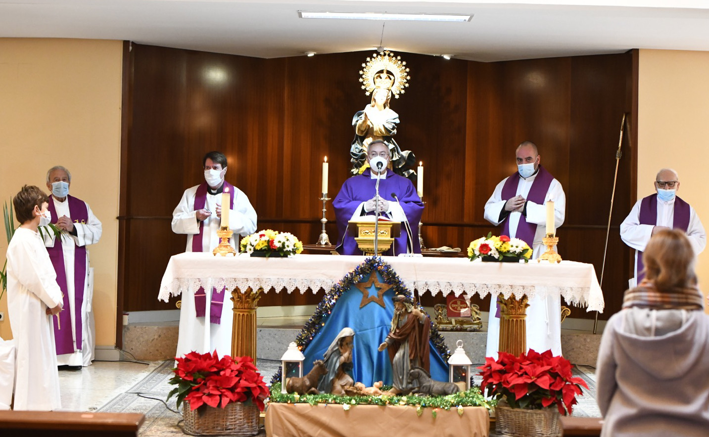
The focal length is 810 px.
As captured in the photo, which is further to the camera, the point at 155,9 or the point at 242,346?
the point at 155,9

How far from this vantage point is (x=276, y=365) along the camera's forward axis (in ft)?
26.6

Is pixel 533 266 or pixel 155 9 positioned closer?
pixel 533 266

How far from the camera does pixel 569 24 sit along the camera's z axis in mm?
7430

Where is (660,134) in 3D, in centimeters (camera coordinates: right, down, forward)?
(311, -86, 827)

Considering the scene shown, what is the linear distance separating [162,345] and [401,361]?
3.80 m

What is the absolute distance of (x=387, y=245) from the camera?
232 inches

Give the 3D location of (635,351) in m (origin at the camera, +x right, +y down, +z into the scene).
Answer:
(0.91, 0.43, 2.63)

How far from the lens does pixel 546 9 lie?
6.93m

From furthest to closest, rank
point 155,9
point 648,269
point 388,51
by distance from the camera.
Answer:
1. point 388,51
2. point 155,9
3. point 648,269

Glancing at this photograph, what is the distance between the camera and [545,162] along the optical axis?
8.97 meters

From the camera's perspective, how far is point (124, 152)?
836 cm

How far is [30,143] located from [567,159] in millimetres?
5657

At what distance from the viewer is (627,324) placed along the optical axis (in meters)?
2.66

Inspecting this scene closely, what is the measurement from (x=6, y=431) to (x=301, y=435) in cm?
218

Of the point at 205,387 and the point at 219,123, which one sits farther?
the point at 219,123

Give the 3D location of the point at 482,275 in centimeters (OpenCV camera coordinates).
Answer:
(87, 39, 556)

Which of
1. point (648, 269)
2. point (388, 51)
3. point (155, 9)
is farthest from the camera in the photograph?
point (388, 51)

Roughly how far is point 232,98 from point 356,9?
2.54m

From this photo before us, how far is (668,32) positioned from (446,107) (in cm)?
258

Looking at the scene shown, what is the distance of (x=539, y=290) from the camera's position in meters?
5.55

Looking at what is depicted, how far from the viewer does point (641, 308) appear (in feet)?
8.73

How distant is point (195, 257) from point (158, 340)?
294 cm
